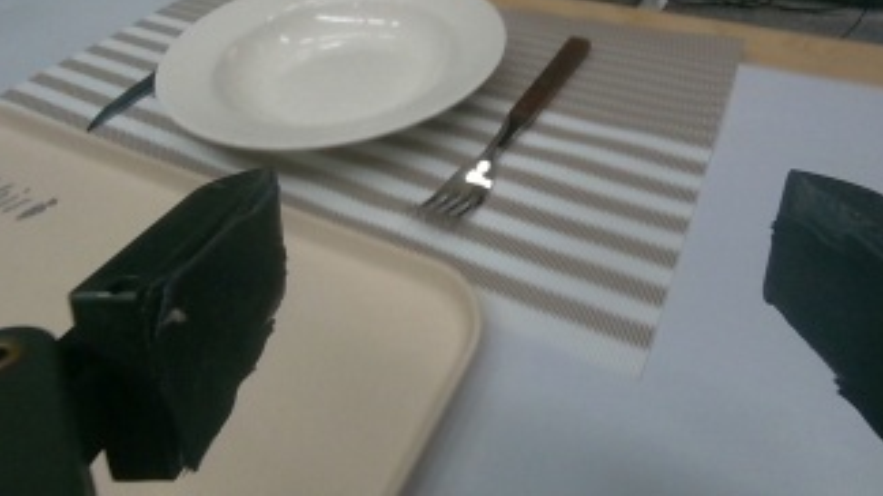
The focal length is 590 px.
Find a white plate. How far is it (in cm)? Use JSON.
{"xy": [331, 58], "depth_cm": 40.6}
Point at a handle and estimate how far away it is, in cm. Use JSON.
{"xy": [573, 53], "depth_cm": 39.3}
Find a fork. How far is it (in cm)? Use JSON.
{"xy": [464, 189], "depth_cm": 31.0}
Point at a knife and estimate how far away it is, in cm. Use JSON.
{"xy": [143, 88], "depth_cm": 40.0}
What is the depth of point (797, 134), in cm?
33.0
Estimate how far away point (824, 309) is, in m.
0.083
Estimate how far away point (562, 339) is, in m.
0.241
